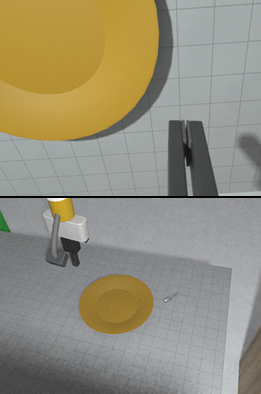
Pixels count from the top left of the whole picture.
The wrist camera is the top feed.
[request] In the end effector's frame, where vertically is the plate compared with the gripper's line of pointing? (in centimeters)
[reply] up by 1.4 centimetres
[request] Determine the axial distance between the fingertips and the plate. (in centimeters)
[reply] 10.7 centimetres
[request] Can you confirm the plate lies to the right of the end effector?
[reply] no
